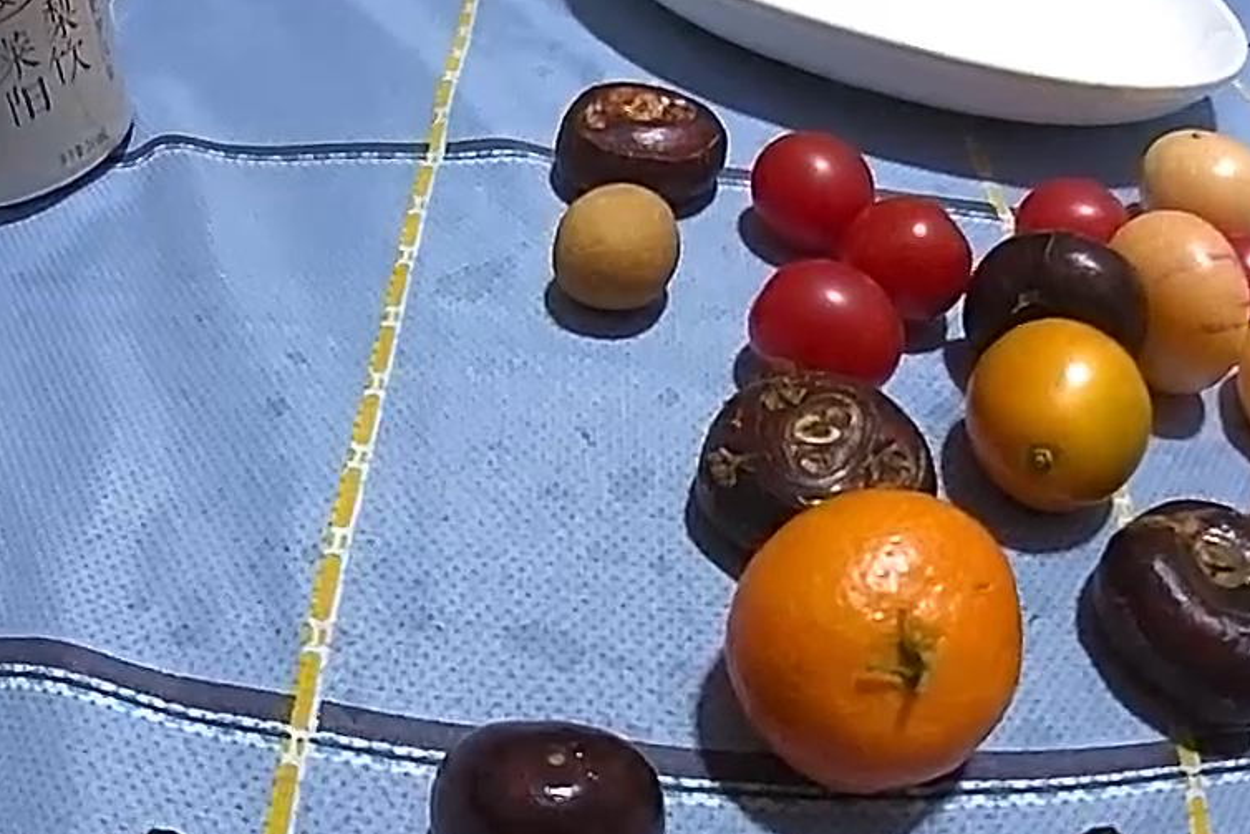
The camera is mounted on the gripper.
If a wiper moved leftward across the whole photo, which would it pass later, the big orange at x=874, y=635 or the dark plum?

The dark plum

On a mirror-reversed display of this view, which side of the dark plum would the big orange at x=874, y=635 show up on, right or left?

Left

